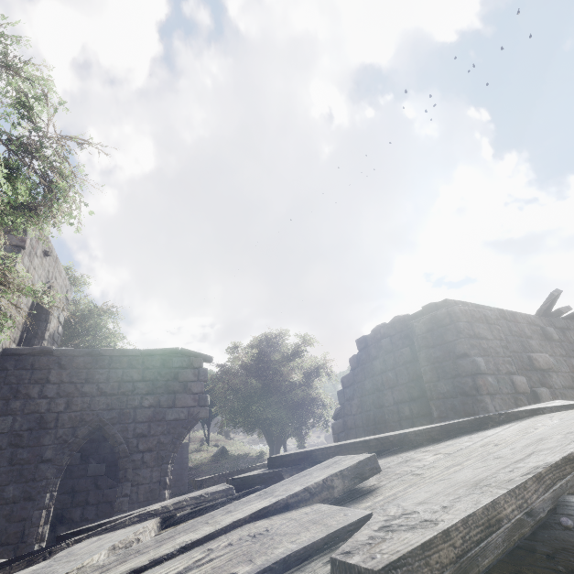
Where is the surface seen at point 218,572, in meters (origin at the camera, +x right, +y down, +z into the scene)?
(-0.25, 1.03, 1.05)

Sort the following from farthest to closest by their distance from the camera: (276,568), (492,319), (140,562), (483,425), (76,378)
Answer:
(76,378) → (492,319) → (483,425) → (140,562) → (276,568)

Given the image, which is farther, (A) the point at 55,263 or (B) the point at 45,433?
(A) the point at 55,263

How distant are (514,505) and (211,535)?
1258 mm

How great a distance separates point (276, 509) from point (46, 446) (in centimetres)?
977

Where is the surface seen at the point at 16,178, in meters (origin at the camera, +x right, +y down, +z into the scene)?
(-3.34, -1.33, 3.61)

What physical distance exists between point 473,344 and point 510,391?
3.52 feet

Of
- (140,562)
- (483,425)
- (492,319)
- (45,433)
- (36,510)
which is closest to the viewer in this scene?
(140,562)

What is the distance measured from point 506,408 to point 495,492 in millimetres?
5784

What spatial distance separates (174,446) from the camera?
9096mm

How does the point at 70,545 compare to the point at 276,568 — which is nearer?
the point at 276,568

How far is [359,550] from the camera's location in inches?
34.0

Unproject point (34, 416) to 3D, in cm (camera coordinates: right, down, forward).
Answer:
(-712, 366, 820)

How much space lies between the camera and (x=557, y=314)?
8.40 metres

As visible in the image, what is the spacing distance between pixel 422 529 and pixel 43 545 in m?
10.7

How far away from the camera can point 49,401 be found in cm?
848

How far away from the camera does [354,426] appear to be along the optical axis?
9.22 meters

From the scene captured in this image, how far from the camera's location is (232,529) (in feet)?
4.63

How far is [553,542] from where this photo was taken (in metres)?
1.00

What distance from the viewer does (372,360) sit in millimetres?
8832

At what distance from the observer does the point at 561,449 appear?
4.41 feet

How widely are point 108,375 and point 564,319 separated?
14.2 meters
